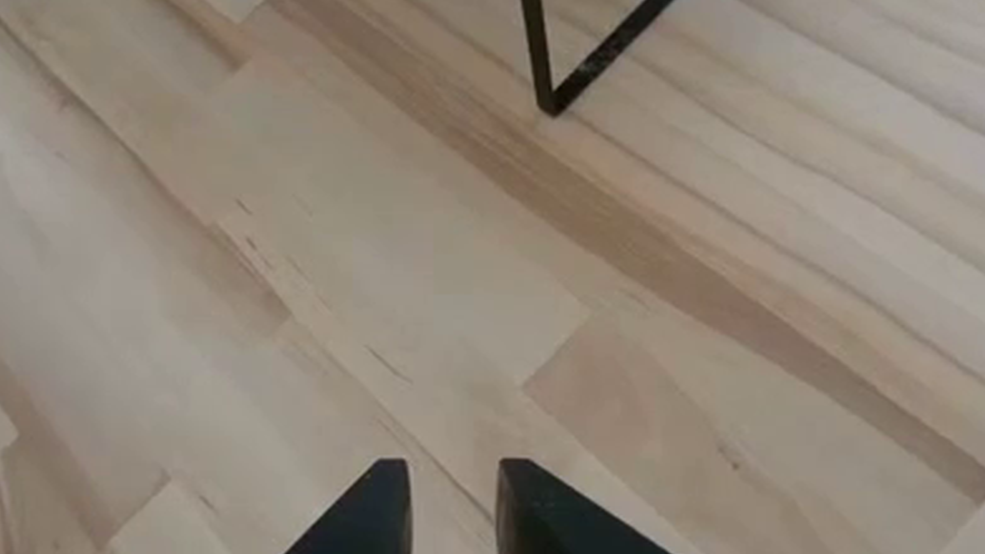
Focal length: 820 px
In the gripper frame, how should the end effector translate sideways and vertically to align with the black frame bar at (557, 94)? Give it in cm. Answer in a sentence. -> The sideways and vertical offset from the gripper's axis to the black frame bar at (557, 94) is 7.0 centimetres right and 3.2 centimetres up.
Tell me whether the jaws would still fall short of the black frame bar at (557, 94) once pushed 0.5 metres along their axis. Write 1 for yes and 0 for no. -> 0
